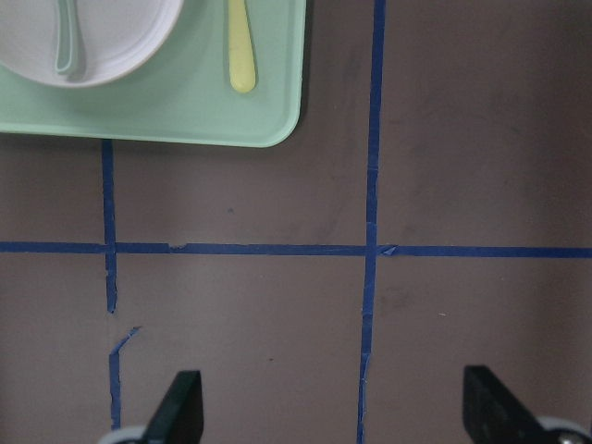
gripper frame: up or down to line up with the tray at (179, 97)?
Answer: up
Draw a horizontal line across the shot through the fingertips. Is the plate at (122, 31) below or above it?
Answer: Above
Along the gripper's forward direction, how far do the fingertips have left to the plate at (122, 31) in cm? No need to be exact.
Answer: 23
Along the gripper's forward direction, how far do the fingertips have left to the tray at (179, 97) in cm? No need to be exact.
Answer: 24
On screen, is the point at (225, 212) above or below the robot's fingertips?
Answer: Above
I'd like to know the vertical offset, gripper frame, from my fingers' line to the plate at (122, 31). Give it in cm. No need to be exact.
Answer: up 20
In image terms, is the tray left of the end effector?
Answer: Yes
